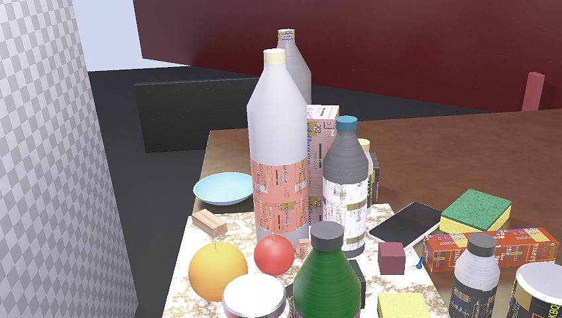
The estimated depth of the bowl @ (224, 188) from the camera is 90.7 centimetres.
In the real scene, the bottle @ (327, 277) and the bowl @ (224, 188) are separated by 54.1 centimetres, point to point.
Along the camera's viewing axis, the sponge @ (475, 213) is 72.7 centimetres out.
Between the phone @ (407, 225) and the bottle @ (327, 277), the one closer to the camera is the bottle.
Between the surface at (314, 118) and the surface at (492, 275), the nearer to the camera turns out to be the surface at (492, 275).
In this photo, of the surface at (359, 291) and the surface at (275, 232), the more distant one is the surface at (275, 232).
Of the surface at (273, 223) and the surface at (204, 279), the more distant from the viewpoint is the surface at (273, 223).
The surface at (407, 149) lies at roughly 106.3 centimetres from the camera.
